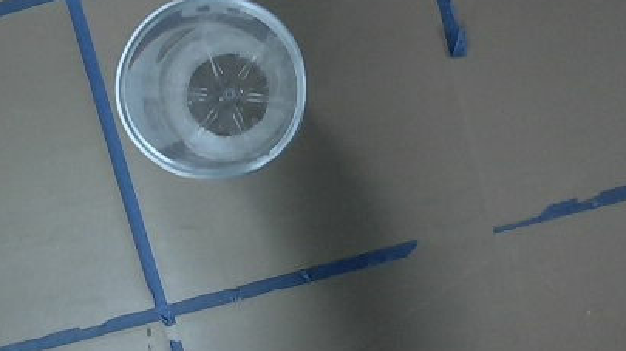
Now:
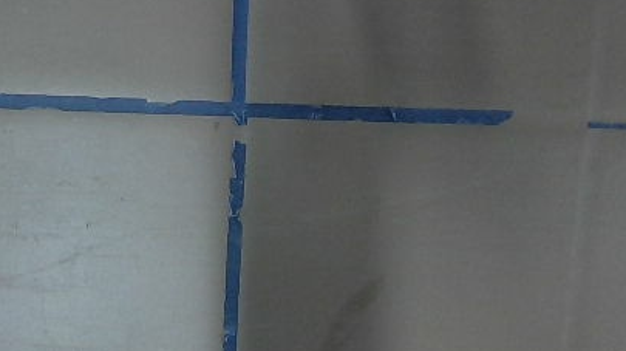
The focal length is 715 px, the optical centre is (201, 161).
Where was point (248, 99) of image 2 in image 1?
[169, 301]
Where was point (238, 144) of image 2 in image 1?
[173, 343]
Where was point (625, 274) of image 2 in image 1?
out of view
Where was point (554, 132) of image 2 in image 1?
[463, 247]
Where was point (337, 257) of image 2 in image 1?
out of view
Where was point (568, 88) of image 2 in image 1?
[462, 204]
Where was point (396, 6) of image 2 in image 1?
[275, 179]
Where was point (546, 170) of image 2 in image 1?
[468, 284]
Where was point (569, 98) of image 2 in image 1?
[467, 212]
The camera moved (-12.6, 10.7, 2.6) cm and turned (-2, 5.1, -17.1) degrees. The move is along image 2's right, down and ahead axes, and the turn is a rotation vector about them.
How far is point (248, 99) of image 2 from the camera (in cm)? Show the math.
In image 1: (169, 301)
Lens distortion: small
Without the rotation = (169, 301) rotated by (2, -5.1, 17.1) degrees = (70, 252)
Shift in x = 70 - 248 = -178 px
Pixels from centre = 70 - 201 = -131 px
Depth = (focal length × move right - pixels from centre × move ahead) / shift = (715 × (-12.6) - (-131) × 2.6) / (-178) = (-9009 - (-340.6)) / (-178) = -8668.4 / (-178) = 48.7 cm
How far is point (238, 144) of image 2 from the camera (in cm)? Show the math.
In image 1: (173, 343)
Lens distortion: small
Without the rotation = (173, 343) rotated by (2, -5.1, 17.1) degrees = (61, 293)
Shift in x = 61 - 238 = -177 px
Pixels from centre = 61 - 201 = -140 px
Depth = (focal length × move right - pixels from centre × move ahead) / shift = (715 × (-12.6) - (-140) × 2.6) / (-177) = (-9009 - (-364)) / (-177) = -8645 / (-177) = 48.8 cm
